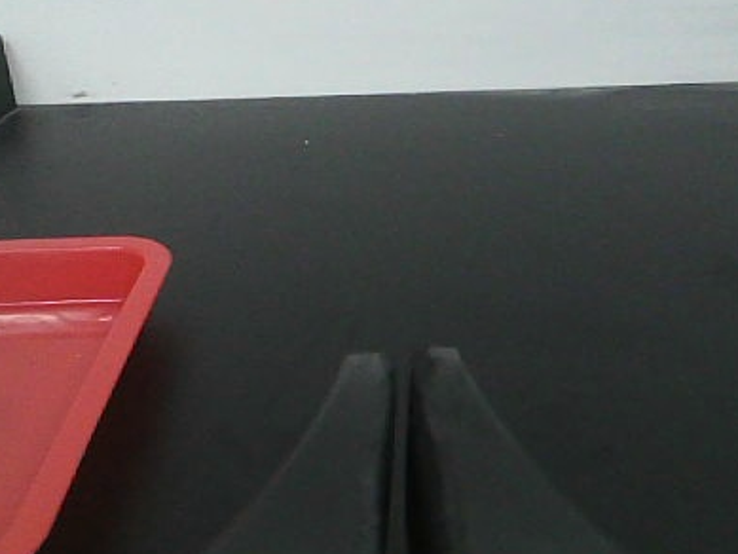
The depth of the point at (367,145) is 74.4 cm.
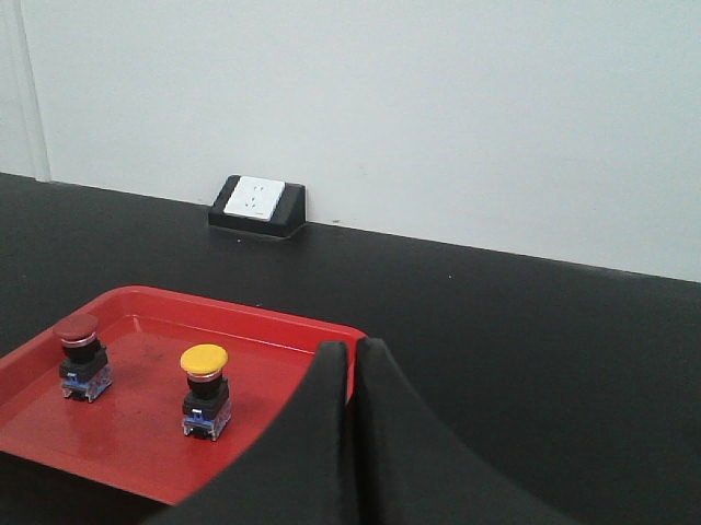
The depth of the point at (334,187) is 94.4 cm.
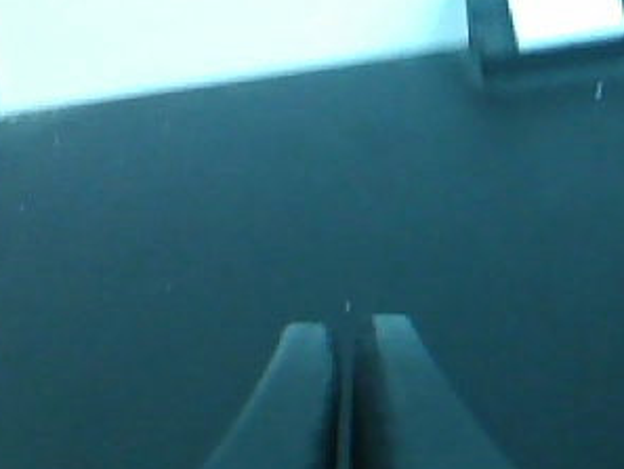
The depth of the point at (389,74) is 86.9 cm.
